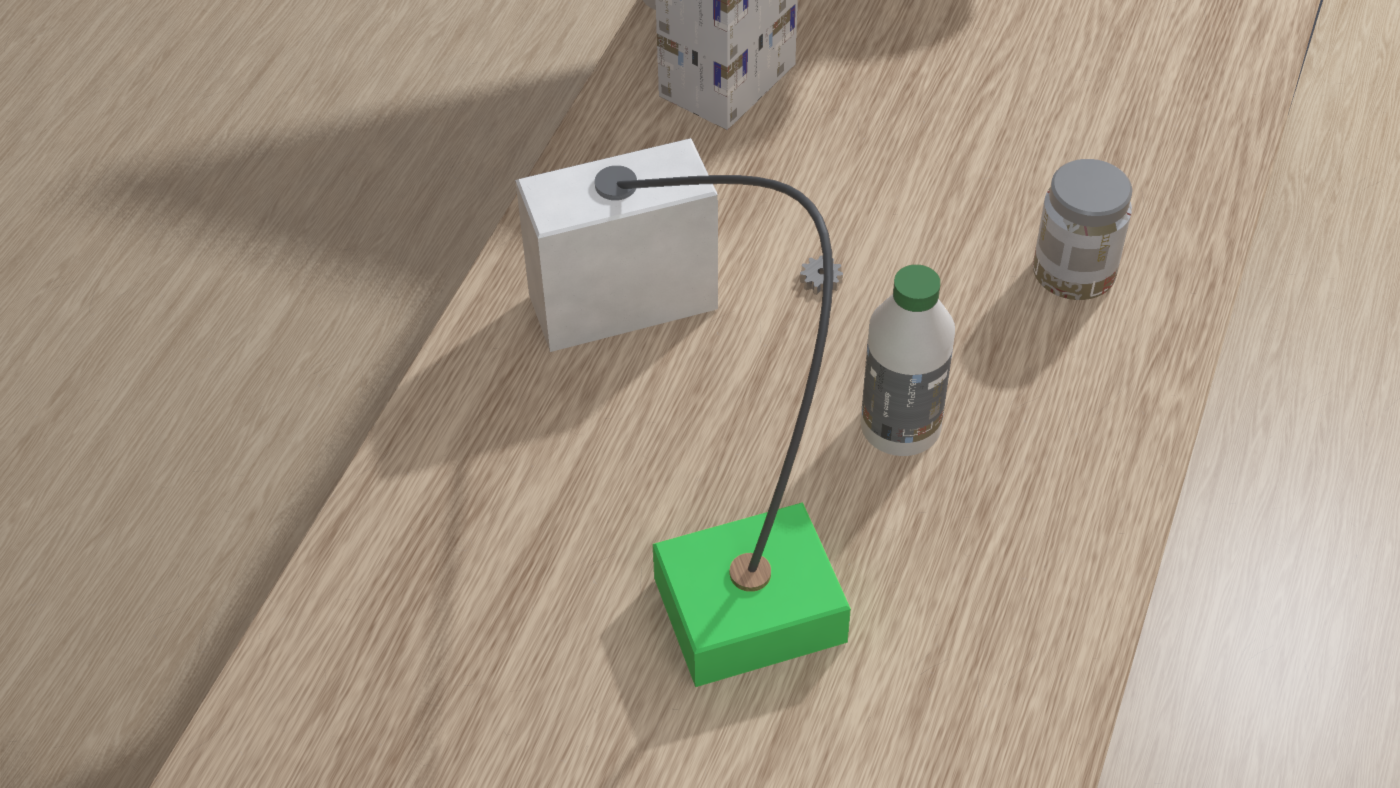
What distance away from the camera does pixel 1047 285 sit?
1.434 meters

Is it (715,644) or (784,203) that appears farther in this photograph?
(784,203)

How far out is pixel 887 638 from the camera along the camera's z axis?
4.122 feet

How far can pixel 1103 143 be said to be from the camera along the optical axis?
5.061 feet

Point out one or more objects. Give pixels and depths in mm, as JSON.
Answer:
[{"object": "gear", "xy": [815, 275], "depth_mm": 1444}]

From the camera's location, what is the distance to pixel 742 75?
5.025 feet

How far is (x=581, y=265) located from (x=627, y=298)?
0.056m

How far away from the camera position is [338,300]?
2.275 m

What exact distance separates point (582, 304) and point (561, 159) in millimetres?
200

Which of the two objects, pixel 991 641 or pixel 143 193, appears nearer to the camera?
pixel 991 641

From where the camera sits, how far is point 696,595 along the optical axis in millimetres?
1226

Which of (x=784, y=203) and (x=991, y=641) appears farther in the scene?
(x=784, y=203)

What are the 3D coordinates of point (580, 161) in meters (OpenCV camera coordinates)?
(-0.095, -0.184, 1.536)

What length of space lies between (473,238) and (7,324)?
0.549 m

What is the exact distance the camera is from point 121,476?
83.32 inches

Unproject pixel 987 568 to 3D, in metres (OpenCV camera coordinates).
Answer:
(0.191, 0.116, 1.290)

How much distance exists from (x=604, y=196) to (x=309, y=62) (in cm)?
131.6

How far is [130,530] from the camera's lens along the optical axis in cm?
207.1
